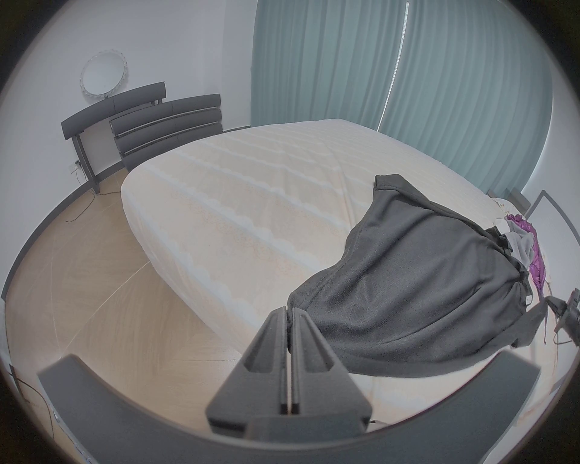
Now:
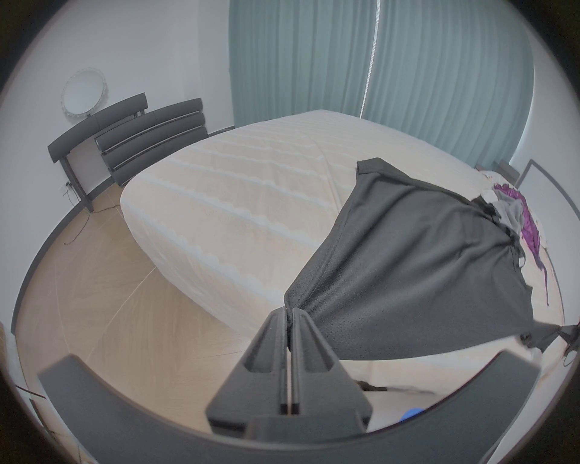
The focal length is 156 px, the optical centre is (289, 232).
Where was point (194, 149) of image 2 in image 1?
[203, 143]
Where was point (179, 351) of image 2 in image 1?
[165, 349]
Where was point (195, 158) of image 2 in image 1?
[203, 153]
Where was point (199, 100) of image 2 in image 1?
[218, 95]
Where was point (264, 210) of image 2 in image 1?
[268, 223]
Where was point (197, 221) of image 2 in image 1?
[192, 226]
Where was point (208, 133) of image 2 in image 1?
[223, 130]
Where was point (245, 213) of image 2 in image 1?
[246, 224]
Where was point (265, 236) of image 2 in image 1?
[266, 254]
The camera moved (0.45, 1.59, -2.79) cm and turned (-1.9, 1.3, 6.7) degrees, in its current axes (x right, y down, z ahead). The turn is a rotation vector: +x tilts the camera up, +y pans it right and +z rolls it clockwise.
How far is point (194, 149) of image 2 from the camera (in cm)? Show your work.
Match in image 1: (203, 143)
Lens distortion: too large to triangulate
Estimated depth ≈ 36.4 cm
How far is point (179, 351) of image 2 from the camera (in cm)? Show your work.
Match in image 1: (165, 349)
Lens distortion: too large to triangulate
Estimated depth ≈ 38.4 cm
